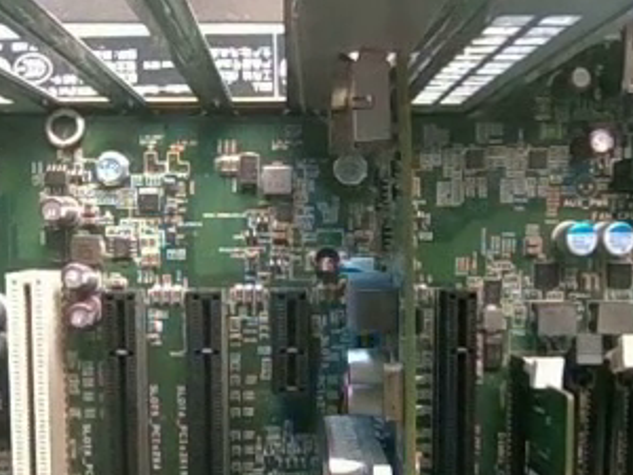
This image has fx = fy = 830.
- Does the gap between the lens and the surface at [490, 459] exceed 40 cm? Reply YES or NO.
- NO
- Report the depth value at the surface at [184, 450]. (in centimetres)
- ~20.5 cm
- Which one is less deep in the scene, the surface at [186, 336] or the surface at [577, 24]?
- The surface at [577, 24]
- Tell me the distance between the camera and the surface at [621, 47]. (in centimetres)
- ~19.4 cm
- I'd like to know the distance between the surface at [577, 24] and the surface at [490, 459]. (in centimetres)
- ~12.4 cm
